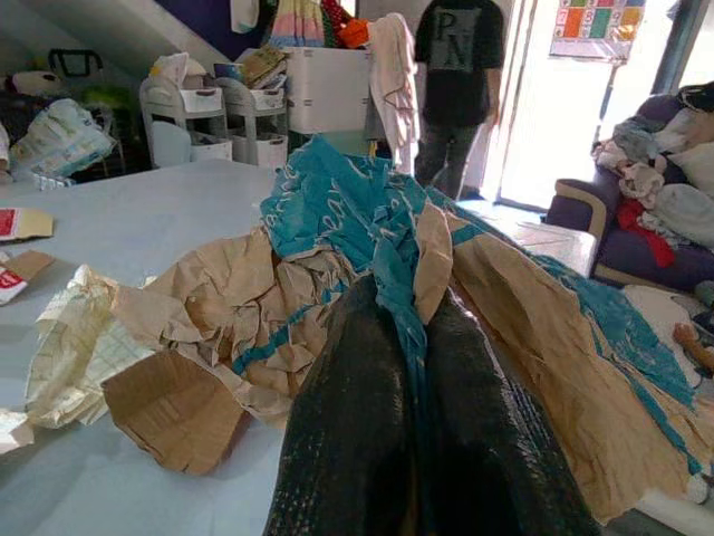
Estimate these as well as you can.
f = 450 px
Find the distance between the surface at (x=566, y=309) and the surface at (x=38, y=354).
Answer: Roughly 293 mm.
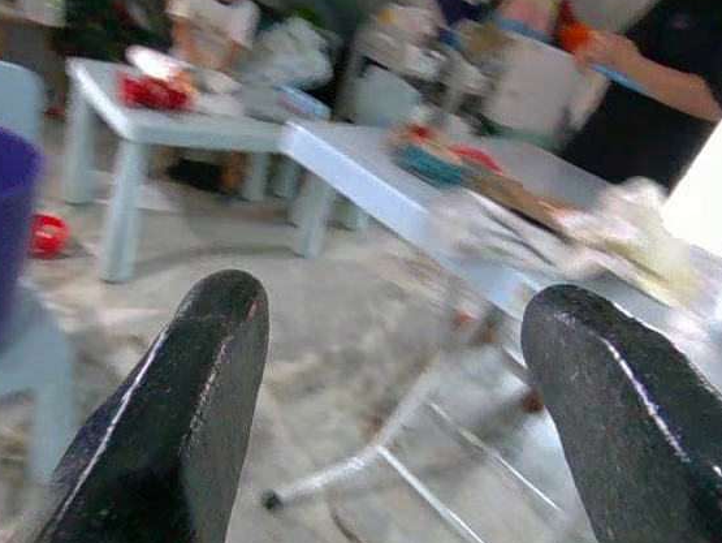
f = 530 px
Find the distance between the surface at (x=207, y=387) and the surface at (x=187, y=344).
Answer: Roughly 8 mm.
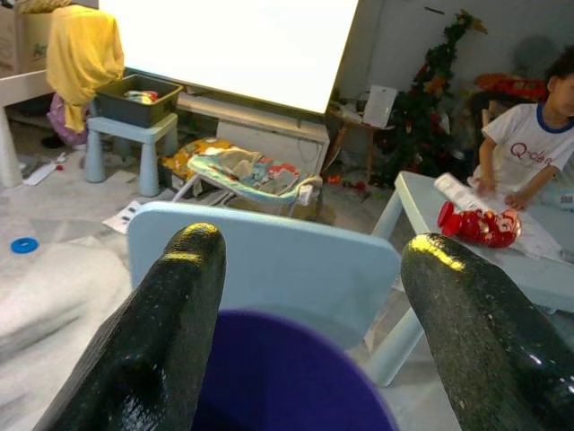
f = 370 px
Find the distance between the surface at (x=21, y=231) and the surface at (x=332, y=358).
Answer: Roughly 1257 mm.
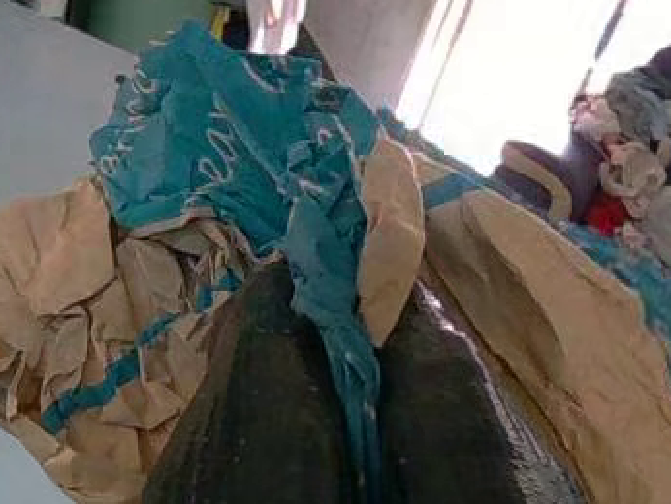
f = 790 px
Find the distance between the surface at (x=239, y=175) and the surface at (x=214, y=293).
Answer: Roughly 18 mm.
